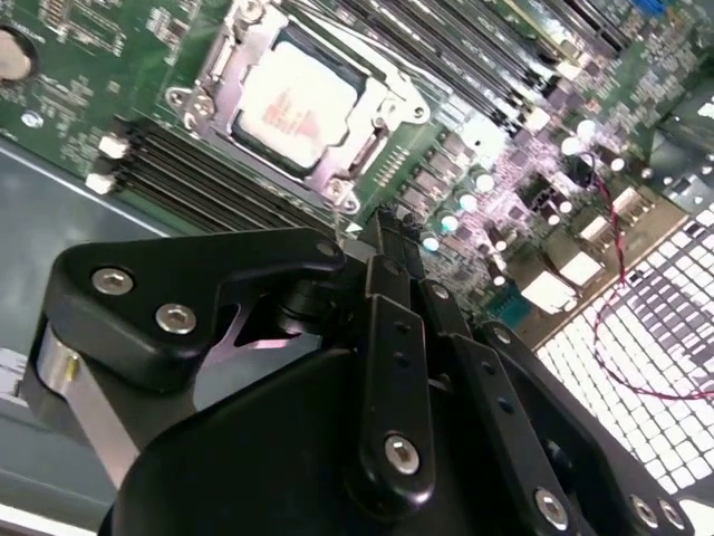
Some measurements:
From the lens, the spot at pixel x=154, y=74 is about 19.2 cm away.
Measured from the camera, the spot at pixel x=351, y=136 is 20.1 cm away.
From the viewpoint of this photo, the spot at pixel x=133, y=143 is 19.7 cm away.
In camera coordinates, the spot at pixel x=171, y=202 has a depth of 22.2 cm.
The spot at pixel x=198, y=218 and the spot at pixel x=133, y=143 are 4.6 cm apart.
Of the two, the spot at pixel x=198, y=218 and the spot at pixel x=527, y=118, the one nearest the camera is the spot at pixel x=527, y=118.
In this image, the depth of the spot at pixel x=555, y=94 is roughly 18.0 cm.
